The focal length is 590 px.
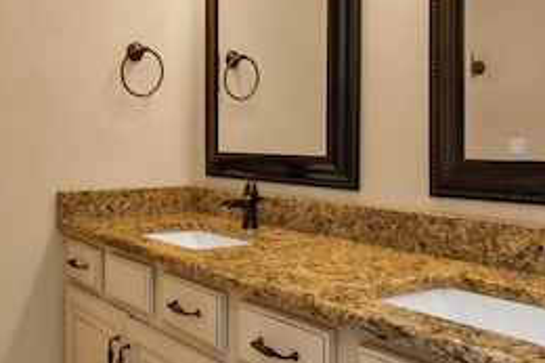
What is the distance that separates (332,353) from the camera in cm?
109

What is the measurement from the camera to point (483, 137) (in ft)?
4.96

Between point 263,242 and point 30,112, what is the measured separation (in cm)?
88

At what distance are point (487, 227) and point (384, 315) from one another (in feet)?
1.87

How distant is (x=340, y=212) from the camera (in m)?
1.77

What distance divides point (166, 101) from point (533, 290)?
141 cm

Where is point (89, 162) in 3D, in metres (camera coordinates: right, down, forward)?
(-0.66, -0.07, 2.00)

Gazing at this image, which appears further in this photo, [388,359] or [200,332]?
[200,332]

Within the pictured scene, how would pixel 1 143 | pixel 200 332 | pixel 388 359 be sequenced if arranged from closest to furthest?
pixel 388 359, pixel 200 332, pixel 1 143

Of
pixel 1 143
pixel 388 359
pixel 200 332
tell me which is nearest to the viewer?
pixel 388 359

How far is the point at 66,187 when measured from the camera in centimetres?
195

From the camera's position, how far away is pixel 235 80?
2.12 m

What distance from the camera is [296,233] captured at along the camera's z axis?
1.86 metres

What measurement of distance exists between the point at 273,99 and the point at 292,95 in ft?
0.27

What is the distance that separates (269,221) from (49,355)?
2.92ft

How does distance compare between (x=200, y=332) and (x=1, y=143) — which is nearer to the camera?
(x=200, y=332)

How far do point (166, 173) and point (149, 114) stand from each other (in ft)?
0.78

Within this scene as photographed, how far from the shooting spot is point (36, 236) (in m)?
1.89

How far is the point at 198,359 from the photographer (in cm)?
137

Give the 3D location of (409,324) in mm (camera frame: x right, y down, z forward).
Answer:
(194, 214, 967)

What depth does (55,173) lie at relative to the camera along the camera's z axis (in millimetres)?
1918

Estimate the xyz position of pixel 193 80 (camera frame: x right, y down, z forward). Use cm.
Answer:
(-32, -40, 228)
